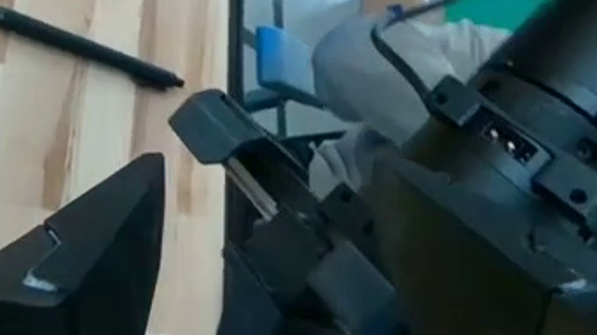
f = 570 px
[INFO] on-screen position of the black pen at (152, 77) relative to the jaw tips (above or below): Above.
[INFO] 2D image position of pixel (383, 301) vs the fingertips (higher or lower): Lower.
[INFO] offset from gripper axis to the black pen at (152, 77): 6 cm to the left, then 6 cm down.
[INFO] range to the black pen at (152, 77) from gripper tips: 25 cm.
